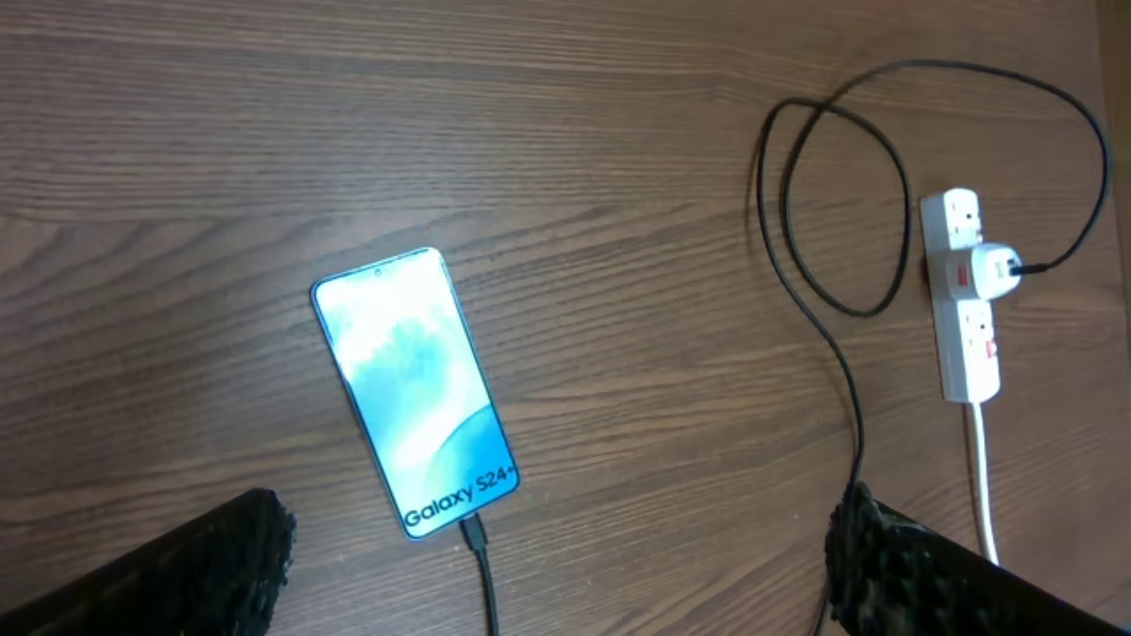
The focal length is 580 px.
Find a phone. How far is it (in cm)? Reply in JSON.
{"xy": [386, 306], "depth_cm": 32.5}
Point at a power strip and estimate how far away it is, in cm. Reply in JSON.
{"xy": [951, 214], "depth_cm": 53.9}
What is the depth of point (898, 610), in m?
0.081
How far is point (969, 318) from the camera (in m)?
0.548
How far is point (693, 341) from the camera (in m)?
0.431
